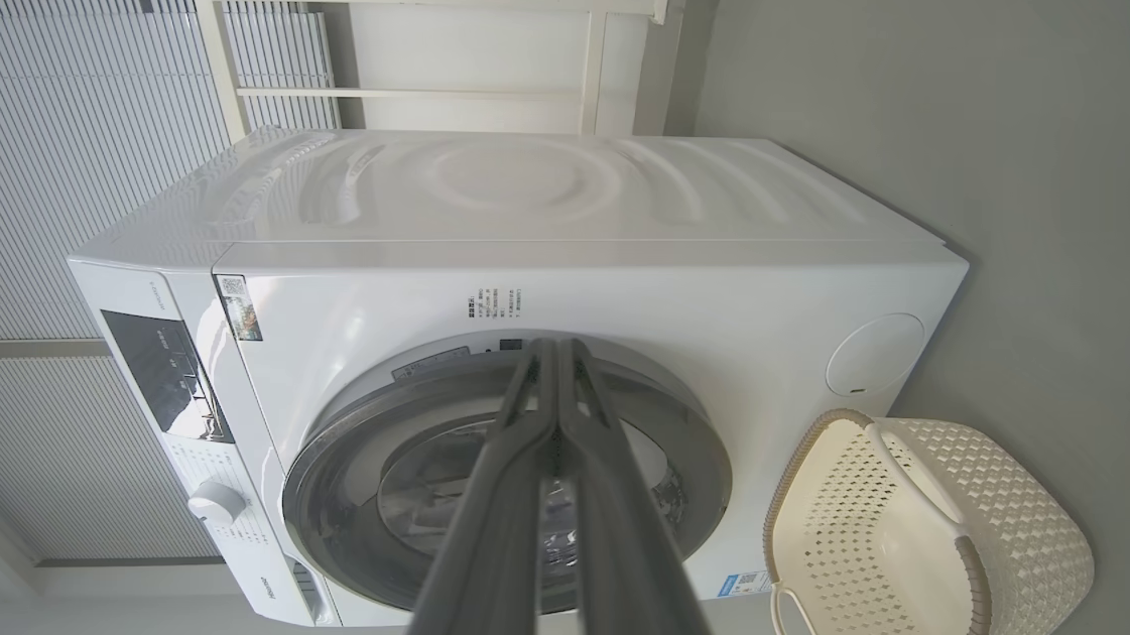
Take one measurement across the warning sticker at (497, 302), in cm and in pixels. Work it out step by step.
Actual span ≈ 4.9 cm
Edge pixels: (467, 302), (521, 302)
Apparent span = 521 - 467 = 54 px
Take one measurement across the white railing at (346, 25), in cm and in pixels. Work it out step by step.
Actual span ≈ 91.1 cm
Edge pixels: (200, 25), (605, 25)
Apparent span = 605 - 200 = 405 px
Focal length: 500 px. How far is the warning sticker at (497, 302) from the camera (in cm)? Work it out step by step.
Depth = focal length × actual span / apparent span = 500 × 4.9 / 54 = 45.4 cm
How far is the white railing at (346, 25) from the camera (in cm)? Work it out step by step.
Depth = focal length × actual span / apparent span = 500 × 91.1 / 405 = 112.5 cm
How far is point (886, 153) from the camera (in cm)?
60.7
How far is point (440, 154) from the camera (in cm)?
69.5
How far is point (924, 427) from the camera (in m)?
0.47
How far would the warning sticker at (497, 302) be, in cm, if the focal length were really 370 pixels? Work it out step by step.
Depth = focal length × actual span / apparent span = 370 × 4.9 / 54 = 33.6 cm
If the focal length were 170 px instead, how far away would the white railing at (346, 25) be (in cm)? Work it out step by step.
Depth = focal length × actual span / apparent span = 170 × 91.1 / 405 = 38.2 cm
